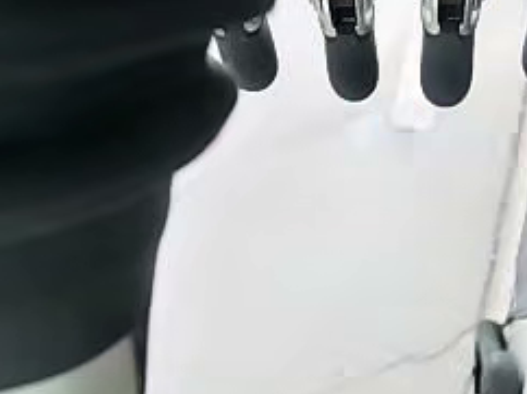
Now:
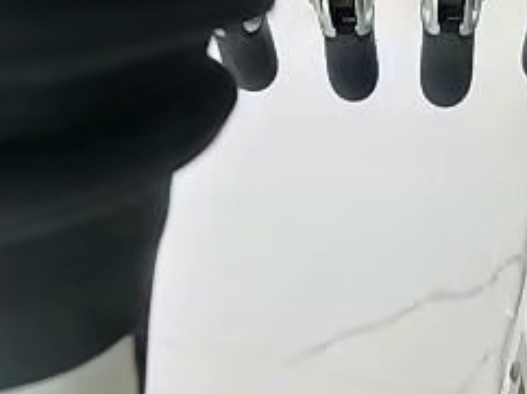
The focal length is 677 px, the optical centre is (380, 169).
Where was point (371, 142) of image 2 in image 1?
[357, 233]
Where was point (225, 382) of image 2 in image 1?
out of view
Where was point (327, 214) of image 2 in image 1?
[321, 290]
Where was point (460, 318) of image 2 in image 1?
[426, 377]
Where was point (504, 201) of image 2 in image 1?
[460, 281]
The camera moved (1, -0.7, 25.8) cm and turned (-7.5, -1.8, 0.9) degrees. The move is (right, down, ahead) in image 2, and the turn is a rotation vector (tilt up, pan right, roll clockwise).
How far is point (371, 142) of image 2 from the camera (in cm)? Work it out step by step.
In image 1: (357, 233)
Lens distortion: small
Without the rotation = (357, 233) rotated by (7.5, 1.8, -0.9) degrees = (379, 144)
Disparity in x = 379 − 371 = 8 px, too small to triangulate
Depth ≈ 87.9 cm
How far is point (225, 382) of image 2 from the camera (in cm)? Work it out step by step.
In image 1: out of view, so can't triangulate
Depth ≈ 100.8 cm
